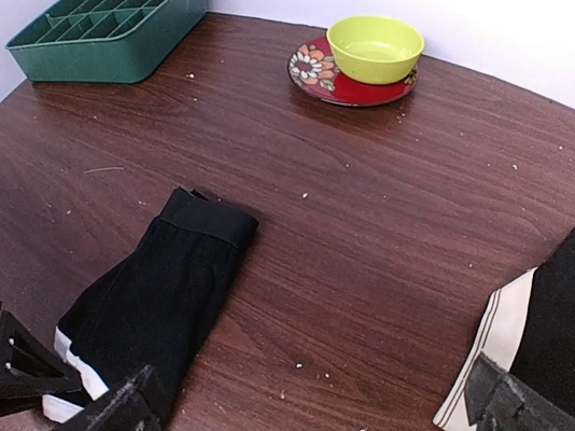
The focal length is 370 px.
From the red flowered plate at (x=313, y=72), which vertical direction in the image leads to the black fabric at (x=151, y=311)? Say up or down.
down

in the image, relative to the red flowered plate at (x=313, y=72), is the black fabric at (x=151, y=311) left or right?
left

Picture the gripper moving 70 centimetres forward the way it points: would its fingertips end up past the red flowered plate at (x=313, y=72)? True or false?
True

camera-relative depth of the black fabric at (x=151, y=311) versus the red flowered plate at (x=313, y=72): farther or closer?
closer

